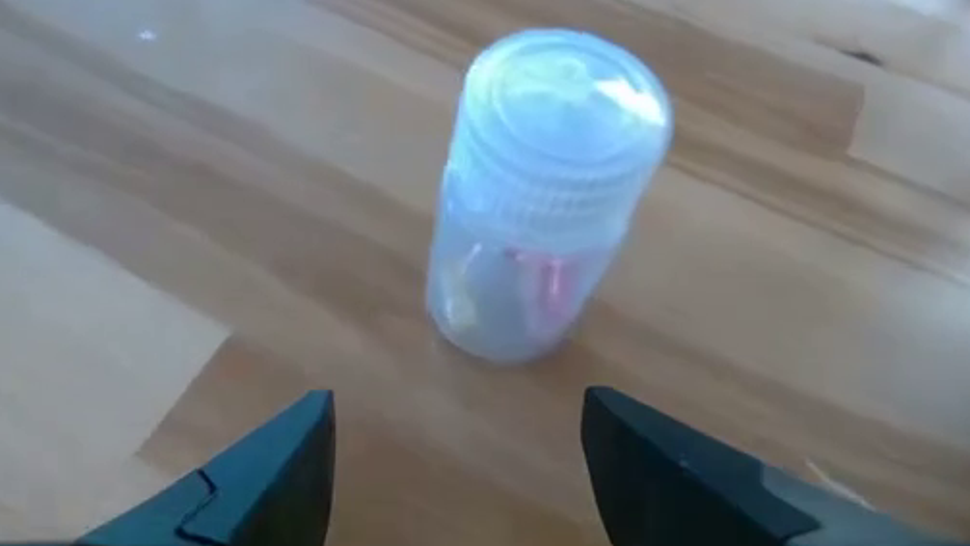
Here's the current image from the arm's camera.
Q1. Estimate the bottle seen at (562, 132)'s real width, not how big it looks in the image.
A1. 32 millimetres

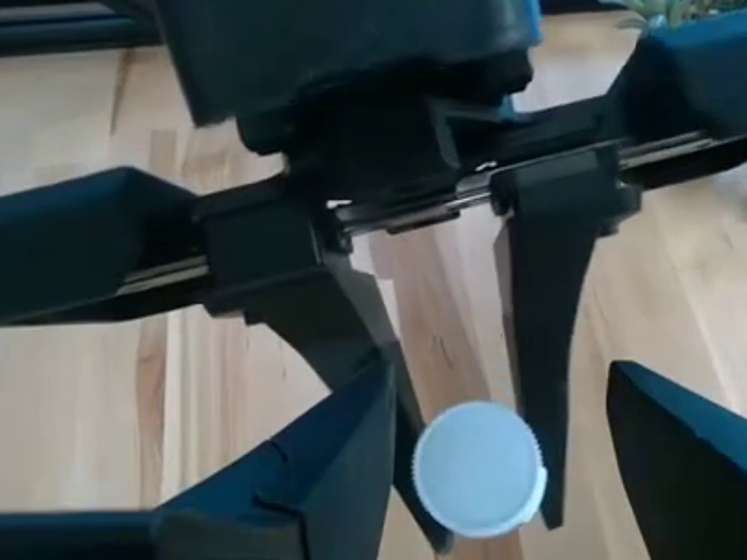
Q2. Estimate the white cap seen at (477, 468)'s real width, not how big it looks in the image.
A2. 25 millimetres

